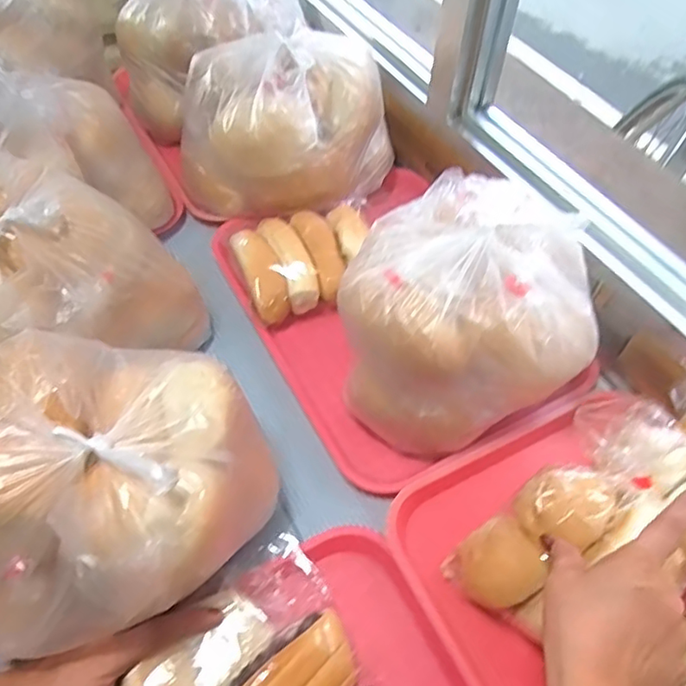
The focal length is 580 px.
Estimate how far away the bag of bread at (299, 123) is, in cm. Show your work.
Edge pixels: (180, 151), (392, 151)
Physical span ≈ 26.2 cm
Apparent span = 392 - 180 = 212 px
Depth = focal length · physical span / apparent span = 580 · 26.2 / 212 = 71.7 cm
